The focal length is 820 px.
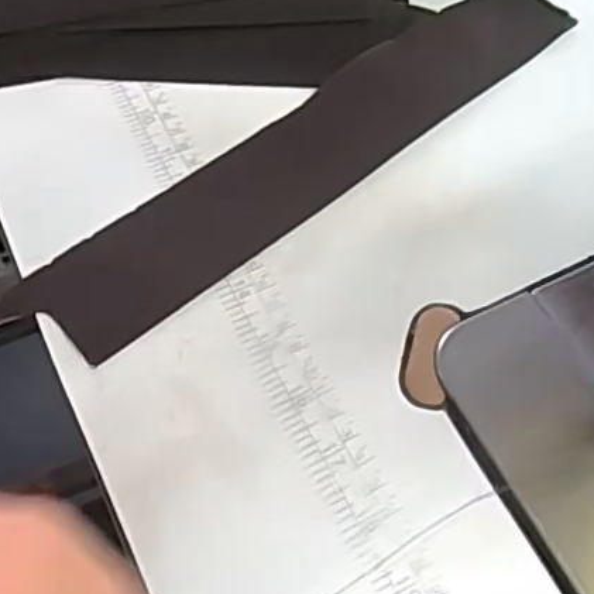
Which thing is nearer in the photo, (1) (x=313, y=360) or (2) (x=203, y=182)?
(1) (x=313, y=360)

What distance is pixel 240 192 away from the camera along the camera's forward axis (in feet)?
1.141

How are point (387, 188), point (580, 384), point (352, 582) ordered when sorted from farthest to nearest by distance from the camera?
1. point (387, 188)
2. point (580, 384)
3. point (352, 582)

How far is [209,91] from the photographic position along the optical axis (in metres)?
0.376

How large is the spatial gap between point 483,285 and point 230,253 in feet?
0.336

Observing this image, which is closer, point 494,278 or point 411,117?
point 494,278

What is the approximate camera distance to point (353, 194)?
347 millimetres

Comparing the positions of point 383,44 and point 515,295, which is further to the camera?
point 383,44

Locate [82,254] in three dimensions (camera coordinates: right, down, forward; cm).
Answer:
(-8.7, -1.7, 33.1)

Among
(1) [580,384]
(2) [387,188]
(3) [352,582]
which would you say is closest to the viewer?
(3) [352,582]

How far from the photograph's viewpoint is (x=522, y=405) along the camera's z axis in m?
0.301

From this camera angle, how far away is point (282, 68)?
1.243 ft

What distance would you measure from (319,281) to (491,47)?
158mm

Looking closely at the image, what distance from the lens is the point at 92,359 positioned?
12.10 inches

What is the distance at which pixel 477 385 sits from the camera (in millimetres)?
305

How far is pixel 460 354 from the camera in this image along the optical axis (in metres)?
0.312

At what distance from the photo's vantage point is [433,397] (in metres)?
0.303

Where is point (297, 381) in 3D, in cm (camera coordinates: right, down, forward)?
(0.0, 3.1, 30.5)

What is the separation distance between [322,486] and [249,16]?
0.734 ft

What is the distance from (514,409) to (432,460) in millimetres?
37

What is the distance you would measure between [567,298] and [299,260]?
0.354ft

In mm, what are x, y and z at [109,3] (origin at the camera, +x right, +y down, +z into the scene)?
(-87, -137, 376)
